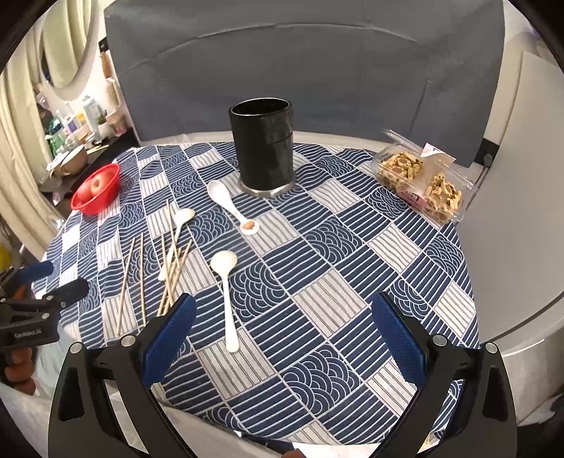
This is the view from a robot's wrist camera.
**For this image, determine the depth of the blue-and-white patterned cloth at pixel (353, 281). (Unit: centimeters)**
Approx. 29.0 centimeters

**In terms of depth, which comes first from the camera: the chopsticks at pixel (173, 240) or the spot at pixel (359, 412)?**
The spot at pixel (359, 412)

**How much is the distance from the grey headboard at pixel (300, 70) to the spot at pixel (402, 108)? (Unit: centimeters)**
Approx. 27.1 centimeters

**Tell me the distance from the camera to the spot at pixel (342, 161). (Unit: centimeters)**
Approx. 46.9 centimeters

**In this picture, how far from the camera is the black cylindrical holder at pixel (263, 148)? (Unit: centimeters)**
Approx. 33.0 centimeters

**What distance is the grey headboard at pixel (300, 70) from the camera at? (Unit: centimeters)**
Approx. 41.5 centimeters

